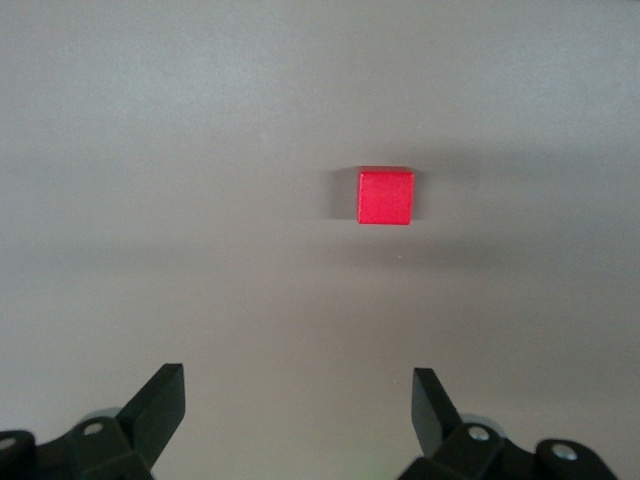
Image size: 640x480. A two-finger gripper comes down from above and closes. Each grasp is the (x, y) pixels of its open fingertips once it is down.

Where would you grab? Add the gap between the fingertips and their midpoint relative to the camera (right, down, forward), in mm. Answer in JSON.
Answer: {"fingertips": [[346, 193], [417, 193]], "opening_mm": 71, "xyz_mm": [59, -50, 389]}

